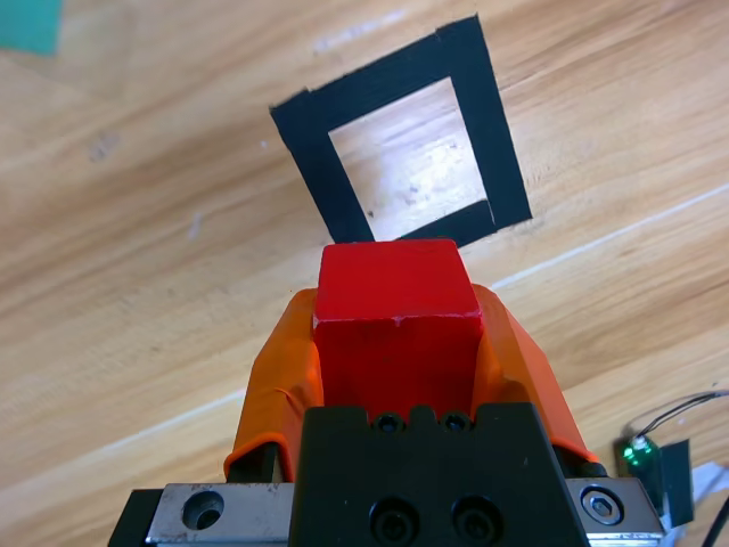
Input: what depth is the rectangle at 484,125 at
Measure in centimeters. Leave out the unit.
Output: 21.6
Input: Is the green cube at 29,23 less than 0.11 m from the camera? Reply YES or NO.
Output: NO
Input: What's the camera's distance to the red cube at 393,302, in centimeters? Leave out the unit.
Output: 10.9
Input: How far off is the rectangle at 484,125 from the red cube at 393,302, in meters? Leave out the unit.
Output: 0.143
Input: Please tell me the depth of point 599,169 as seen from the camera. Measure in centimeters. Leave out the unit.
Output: 23.1
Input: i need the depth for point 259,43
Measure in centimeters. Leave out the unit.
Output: 19.4
